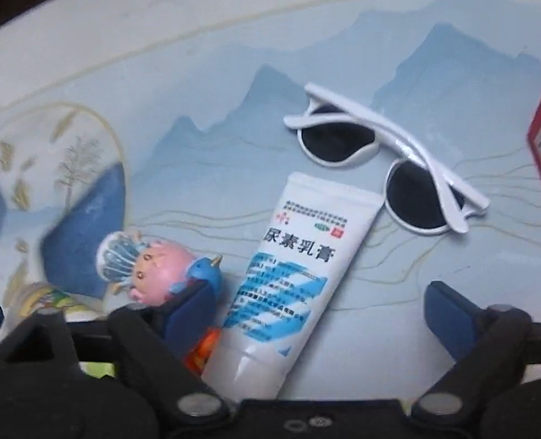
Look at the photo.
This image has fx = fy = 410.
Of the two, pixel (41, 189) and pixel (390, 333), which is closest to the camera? pixel (390, 333)
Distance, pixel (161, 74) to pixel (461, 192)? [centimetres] 23.5
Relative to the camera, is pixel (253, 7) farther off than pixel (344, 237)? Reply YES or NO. YES
